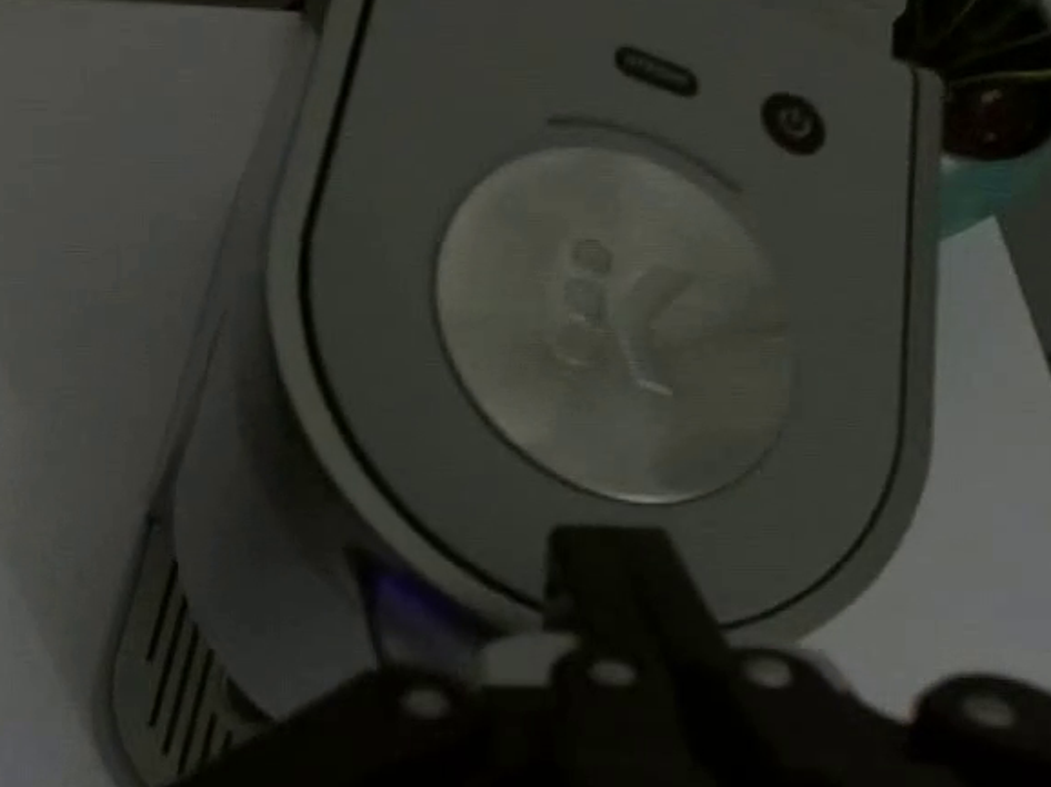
The camera depth at the round silver disc seen at (620,324) is 0.210m.
The real width of the round silver disc seen at (620,324) is roughly 0.061m.
The estimated depth of the power button seen at (791,122) from the camera is 0.235m.
